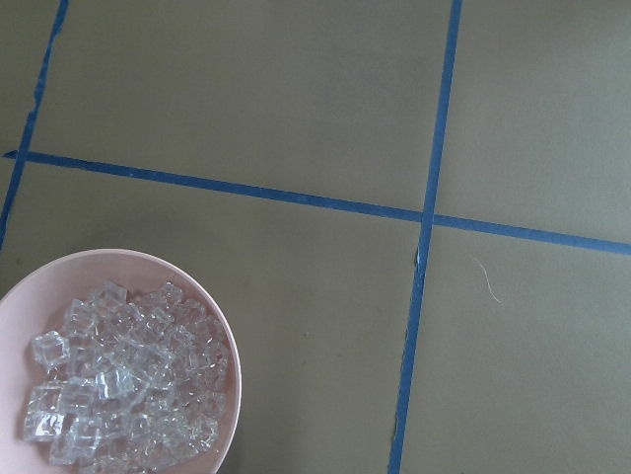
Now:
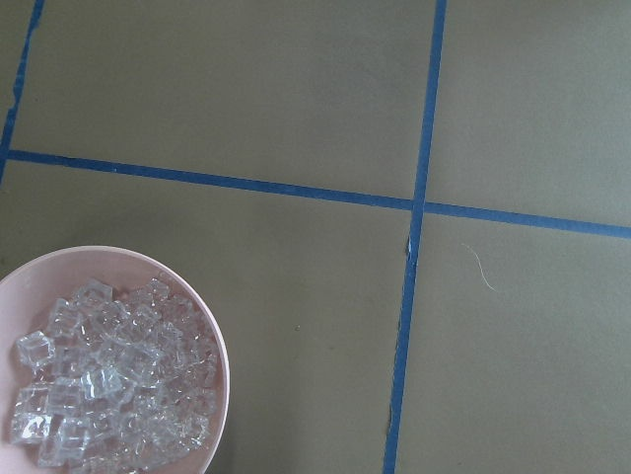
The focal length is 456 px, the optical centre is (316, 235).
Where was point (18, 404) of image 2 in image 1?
[31, 402]
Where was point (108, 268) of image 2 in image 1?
[125, 270]
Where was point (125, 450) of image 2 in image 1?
[135, 451]
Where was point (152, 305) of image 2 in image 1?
[166, 308]
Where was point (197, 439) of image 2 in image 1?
[206, 442]
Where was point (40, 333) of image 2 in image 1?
[55, 332]
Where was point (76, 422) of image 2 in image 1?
[88, 421]
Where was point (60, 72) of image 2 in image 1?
[81, 77]
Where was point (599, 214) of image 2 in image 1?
[605, 231]
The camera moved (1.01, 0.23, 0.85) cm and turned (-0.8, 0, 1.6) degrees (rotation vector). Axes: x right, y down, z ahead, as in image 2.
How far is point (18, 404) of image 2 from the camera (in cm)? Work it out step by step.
Match in image 1: (31, 402)
Lens distortion: small
Without the rotation = (31, 402) rotated by (0.8, 0, -1.6) degrees = (37, 403)
Shift in x = 37 - 18 = 19 px
Pixels from centre = 37 - 316 = -279 px
Depth = (focal length * move right - pixels from centre * move ahead) / shift = (456 * 1.01 - (-279) * 0.85) / 19 = (460.56 - (-237.15)) / 19 = 697.71 / 19 = 36.7 cm
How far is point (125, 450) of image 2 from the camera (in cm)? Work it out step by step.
Match in image 1: (135, 451)
Lens distortion: small
Without the rotation = (135, 451) rotated by (0.8, 0, -1.6) degrees = (142, 448)
Shift in x = 142 - 125 = 17 px
Pixels from centre = 142 - 316 = -174 px
Depth = (focal length * move right - pixels from centre * move ahead) / shift = (456 * 1.01 - (-174) * 0.85) / 17 = (460.56 - (-147.9)) / 17 = 608.46 / 17 = 35.8 cm
